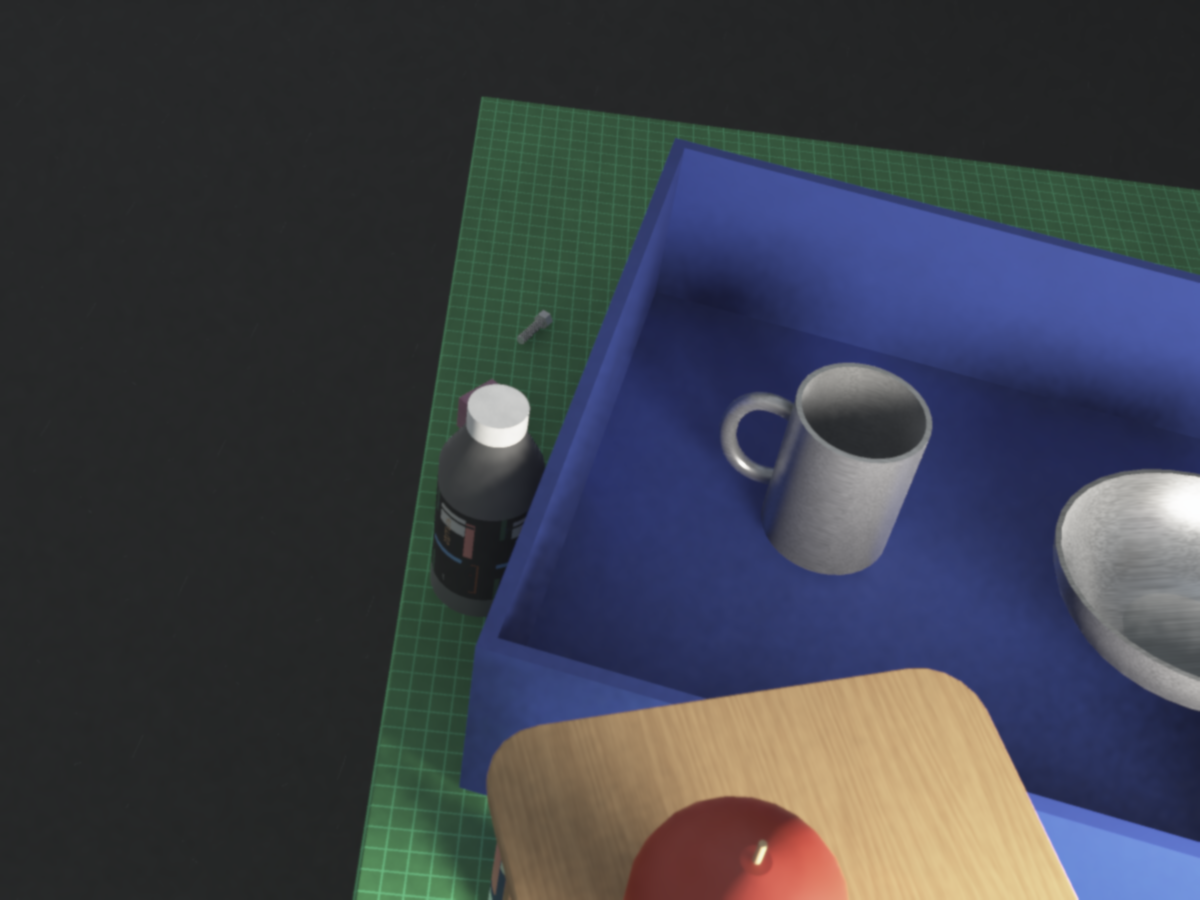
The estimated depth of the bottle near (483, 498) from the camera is 786 mm.
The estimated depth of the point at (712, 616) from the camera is 872 mm.
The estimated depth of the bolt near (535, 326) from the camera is 1005 mm.
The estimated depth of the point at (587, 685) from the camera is 696 mm.
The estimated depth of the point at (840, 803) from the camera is 575 mm.
